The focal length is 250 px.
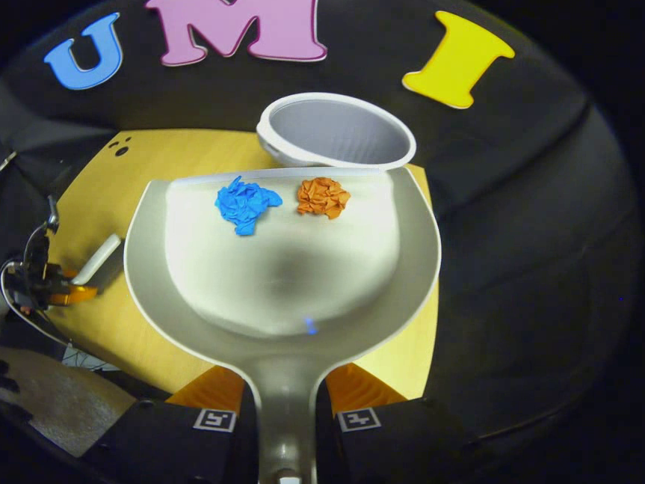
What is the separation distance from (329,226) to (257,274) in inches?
2.61

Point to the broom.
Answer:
(98,259)

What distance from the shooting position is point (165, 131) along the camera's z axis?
1.365ft

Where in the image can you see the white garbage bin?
[336, 132]

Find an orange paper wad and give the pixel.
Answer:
(323,197)

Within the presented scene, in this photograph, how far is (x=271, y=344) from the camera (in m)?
0.135

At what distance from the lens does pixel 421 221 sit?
6.45 inches

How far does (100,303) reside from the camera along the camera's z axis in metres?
0.219

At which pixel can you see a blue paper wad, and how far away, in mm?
(245, 204), 166 mm

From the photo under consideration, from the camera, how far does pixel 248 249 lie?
0.546ft

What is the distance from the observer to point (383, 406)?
0.070 m

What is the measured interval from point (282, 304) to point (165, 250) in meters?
0.103

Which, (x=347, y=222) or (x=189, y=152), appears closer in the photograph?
(x=347, y=222)

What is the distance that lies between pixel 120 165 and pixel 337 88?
49.4 cm

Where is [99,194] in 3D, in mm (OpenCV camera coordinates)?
(-467, -122, 334)

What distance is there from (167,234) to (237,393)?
14.5 centimetres

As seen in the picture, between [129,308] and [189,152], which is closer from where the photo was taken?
[129,308]

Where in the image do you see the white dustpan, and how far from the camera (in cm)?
(283, 293), 15.9 cm

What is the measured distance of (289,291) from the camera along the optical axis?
16.0 centimetres

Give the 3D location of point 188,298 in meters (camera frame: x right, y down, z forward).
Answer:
(-0.095, 0.047, 0.147)

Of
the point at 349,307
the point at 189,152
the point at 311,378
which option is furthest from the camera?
the point at 189,152

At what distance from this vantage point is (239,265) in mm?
162
